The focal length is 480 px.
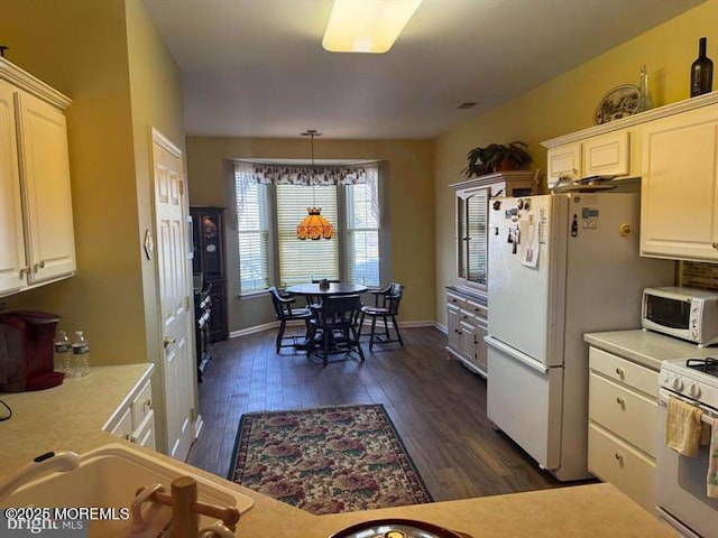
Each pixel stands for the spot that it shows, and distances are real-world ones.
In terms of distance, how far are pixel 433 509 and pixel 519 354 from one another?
2193 mm

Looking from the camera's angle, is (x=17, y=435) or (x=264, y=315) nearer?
(x=17, y=435)

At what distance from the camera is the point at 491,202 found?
139 inches

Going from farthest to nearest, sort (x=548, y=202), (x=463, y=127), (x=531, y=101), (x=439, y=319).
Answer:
(x=439, y=319), (x=463, y=127), (x=531, y=101), (x=548, y=202)

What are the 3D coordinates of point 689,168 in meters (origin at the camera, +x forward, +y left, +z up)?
(2.39, -1.66, 0.50)

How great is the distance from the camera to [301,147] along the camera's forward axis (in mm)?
6715

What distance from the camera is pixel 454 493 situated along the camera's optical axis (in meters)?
2.79

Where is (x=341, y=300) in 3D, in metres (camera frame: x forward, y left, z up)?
(5.35, 0.20, -0.36)

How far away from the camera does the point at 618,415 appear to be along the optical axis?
8.37 feet

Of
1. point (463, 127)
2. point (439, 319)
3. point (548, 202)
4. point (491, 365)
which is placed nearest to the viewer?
point (548, 202)

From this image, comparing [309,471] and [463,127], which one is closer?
[309,471]

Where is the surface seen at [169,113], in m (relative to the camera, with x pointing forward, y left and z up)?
(3.19, 1.26, 1.04)

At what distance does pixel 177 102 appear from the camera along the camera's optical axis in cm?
351

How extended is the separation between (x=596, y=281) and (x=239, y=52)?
2745 millimetres

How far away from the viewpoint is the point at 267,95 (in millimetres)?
4340

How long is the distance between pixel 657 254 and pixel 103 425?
2795 millimetres

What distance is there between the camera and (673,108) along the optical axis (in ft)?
8.00

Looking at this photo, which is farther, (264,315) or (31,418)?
(264,315)

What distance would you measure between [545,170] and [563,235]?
5.61ft

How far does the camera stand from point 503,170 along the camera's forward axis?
4434mm

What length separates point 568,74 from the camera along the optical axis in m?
3.85

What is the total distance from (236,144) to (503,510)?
6.24 m

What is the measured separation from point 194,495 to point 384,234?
21.4ft
